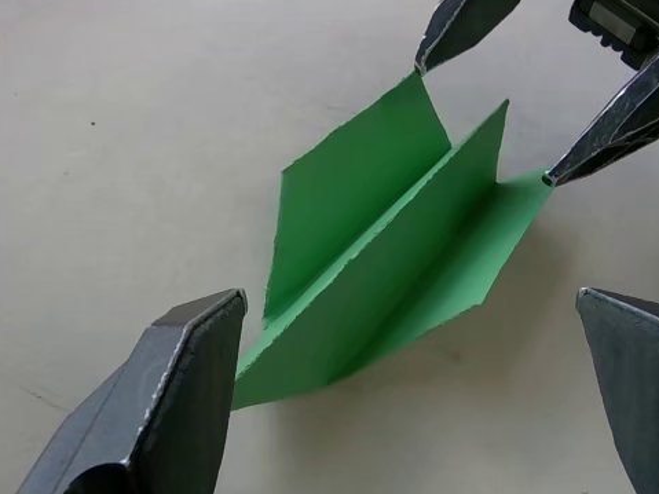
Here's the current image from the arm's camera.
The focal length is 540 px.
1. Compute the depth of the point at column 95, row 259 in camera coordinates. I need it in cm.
It's about 18 centimeters away.
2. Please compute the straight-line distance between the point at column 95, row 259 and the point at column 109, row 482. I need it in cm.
Just about 14 centimeters.
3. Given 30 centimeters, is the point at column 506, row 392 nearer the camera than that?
Yep.
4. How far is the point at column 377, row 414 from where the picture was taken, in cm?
About 16 centimeters from the camera.
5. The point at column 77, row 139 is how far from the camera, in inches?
It's 8 inches away.
